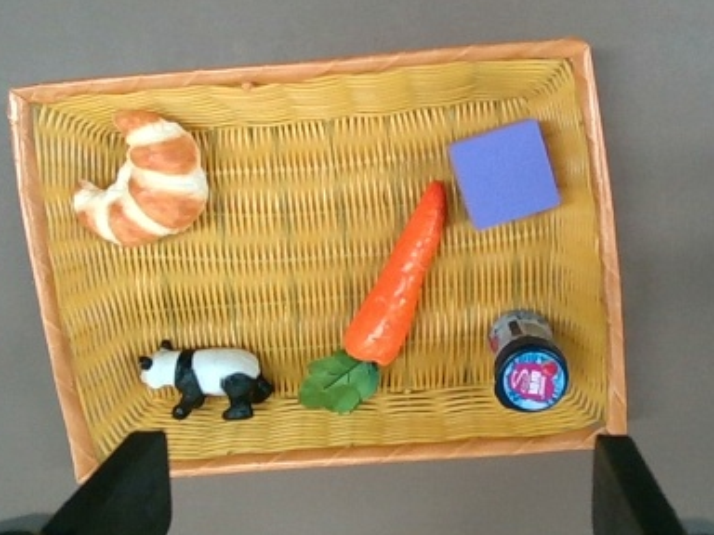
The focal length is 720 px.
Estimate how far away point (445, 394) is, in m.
0.557
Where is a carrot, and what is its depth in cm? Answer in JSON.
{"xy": [376, 335], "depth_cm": 52.0}
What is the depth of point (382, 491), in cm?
57.9
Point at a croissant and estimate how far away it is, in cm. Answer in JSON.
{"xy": [157, 195], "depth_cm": 50.2}
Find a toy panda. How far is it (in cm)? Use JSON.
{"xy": [207, 372], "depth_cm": 53.5}
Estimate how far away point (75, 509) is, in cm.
11.7
